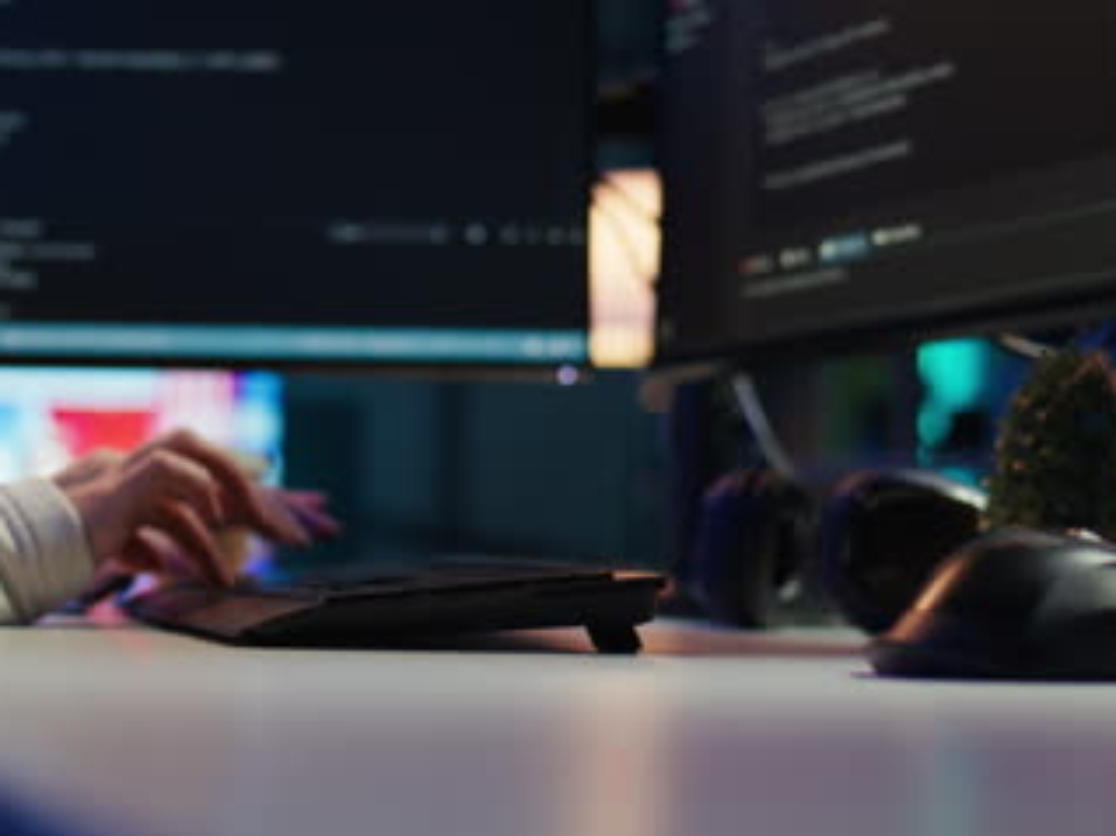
will need to grip the headphone ear cup at 890,540, how wide is it
0.08 metres.
how far away is the black computer mouse at 1058,617 from the camera in this shot
1.04 metres.
Could you estimate how far the headphone at 823,543 is from the camera?
1.46 metres.
